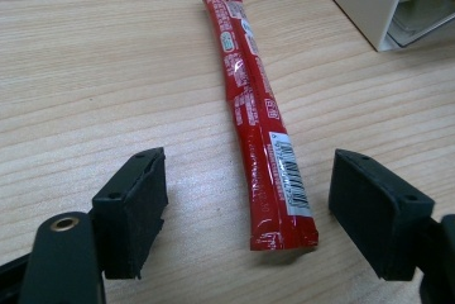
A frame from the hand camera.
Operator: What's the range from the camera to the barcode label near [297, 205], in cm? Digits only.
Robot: 9.6
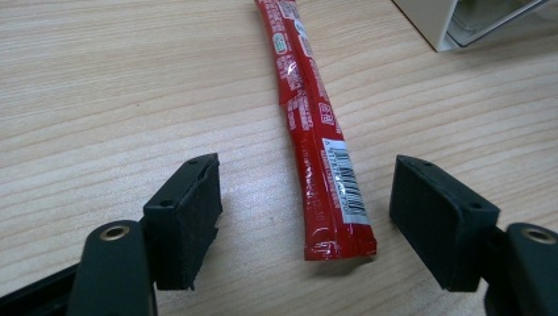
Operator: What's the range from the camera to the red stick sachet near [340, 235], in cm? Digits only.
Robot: 9.2
